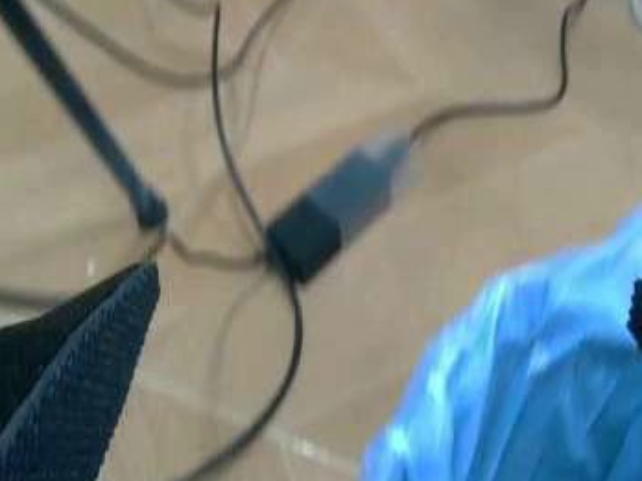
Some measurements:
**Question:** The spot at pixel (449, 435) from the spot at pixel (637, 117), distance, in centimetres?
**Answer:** Approximately 58.0 centimetres.

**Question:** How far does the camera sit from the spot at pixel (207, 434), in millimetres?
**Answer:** 476 millimetres from the camera.

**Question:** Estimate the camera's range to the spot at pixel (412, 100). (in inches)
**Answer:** Roughly 27.9 inches.

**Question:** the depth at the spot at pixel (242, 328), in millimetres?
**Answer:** Estimated at 536 millimetres.

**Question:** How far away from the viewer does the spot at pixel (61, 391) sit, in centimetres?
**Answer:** I'd estimate 9.3 centimetres.

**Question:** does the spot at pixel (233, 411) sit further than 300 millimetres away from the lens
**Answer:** Yes.

